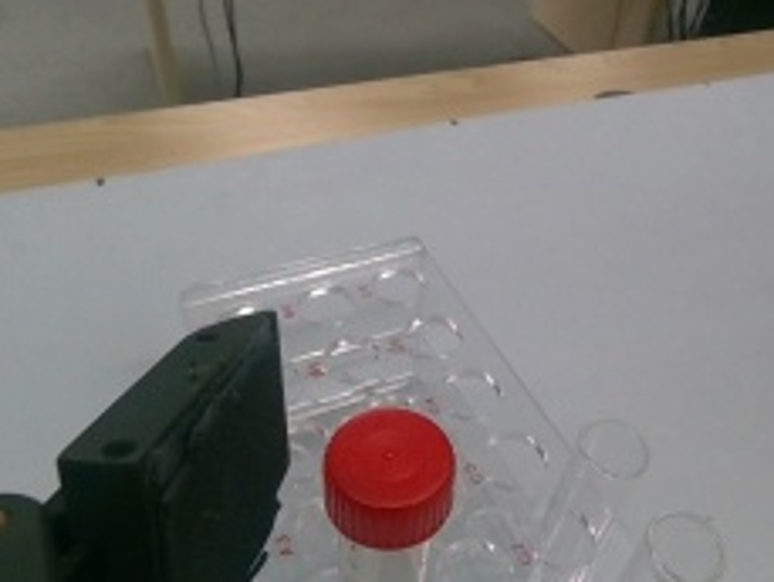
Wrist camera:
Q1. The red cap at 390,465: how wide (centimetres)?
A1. 2 cm

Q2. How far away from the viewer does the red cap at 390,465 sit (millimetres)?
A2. 114 mm

